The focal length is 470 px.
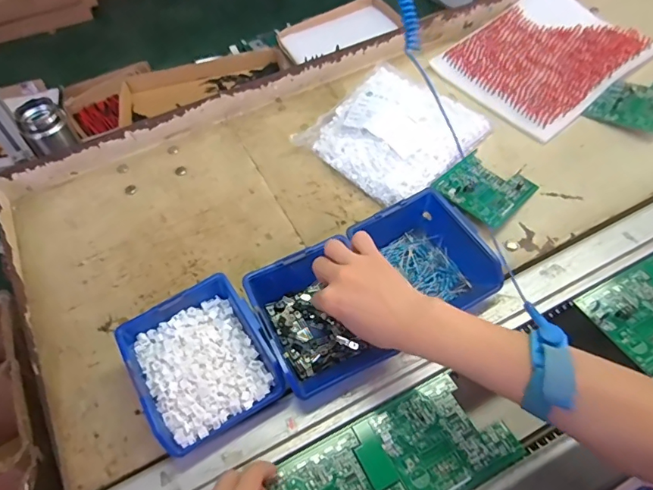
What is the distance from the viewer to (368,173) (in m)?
0.595

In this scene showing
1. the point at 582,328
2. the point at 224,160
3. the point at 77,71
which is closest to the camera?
the point at 582,328

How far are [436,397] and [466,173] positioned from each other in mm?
289

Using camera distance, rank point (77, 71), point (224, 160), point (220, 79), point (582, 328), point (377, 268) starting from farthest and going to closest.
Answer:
point (77, 71) → point (220, 79) → point (224, 160) → point (582, 328) → point (377, 268)

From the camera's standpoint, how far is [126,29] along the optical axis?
2.064 m

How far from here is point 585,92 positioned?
0.684 m

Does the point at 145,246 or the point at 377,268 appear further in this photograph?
the point at 145,246

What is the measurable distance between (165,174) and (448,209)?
366mm

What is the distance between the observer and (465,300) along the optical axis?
0.513 meters

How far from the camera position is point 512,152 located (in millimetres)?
637

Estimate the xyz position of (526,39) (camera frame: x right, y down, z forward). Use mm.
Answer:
(317, -327, 748)

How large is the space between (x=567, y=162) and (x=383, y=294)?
38.6 cm

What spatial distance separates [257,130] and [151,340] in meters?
0.340

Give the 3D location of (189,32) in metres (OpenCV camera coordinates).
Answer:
(-0.595, -0.916, 1.975)

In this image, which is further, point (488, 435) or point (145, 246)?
point (145, 246)

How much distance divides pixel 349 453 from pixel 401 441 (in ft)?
0.161

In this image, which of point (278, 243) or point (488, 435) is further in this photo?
point (278, 243)

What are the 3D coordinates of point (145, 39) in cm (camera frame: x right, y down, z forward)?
(-80.3, -90.6, 201.3)

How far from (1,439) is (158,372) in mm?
335

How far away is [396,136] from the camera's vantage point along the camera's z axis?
1.972ft

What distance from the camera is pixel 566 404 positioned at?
1.078 ft

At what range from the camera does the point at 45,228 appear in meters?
0.571

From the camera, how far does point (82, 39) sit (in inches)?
84.75
